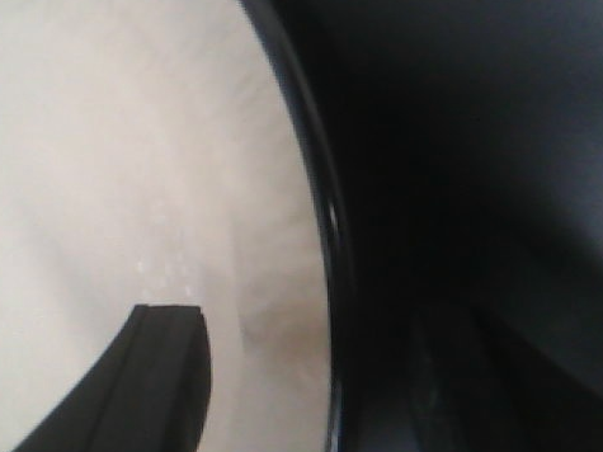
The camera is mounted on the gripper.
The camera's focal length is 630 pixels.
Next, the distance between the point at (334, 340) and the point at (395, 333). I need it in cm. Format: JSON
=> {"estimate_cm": 2}
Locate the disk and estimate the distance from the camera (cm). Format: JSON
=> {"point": [67, 154], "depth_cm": 16}
